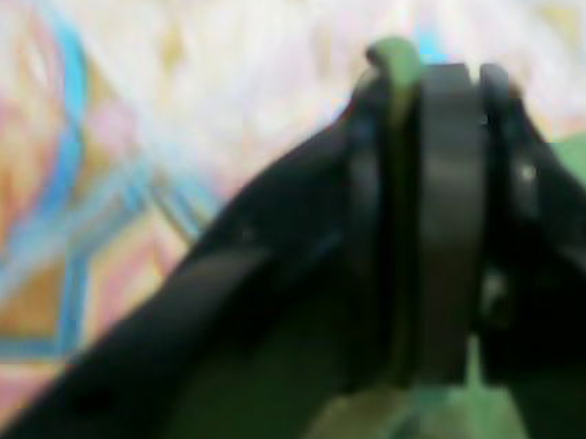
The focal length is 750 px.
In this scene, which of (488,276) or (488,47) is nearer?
(488,276)

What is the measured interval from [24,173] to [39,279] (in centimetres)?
2.4

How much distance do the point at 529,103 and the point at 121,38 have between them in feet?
0.331

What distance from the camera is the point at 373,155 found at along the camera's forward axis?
9.8 centimetres

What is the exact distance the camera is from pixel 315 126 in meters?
0.183

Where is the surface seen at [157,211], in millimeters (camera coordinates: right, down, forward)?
(-29, -2, 179)

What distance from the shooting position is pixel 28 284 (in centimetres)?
17.6

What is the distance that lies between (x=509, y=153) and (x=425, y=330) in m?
0.026

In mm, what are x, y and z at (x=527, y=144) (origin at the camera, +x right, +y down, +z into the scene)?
(31, -10, 96)

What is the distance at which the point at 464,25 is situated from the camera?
0.188 meters

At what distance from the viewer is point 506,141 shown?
0.317 feet

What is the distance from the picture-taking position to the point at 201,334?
0.243ft

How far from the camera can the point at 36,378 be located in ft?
0.567

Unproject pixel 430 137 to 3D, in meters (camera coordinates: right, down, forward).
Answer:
(0.018, -0.011, 0.097)

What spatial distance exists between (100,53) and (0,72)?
2.2cm

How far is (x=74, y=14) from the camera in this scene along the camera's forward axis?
0.611ft

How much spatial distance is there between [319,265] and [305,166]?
0.016 m

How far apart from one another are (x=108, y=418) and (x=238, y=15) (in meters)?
0.137

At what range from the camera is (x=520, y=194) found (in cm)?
9.0
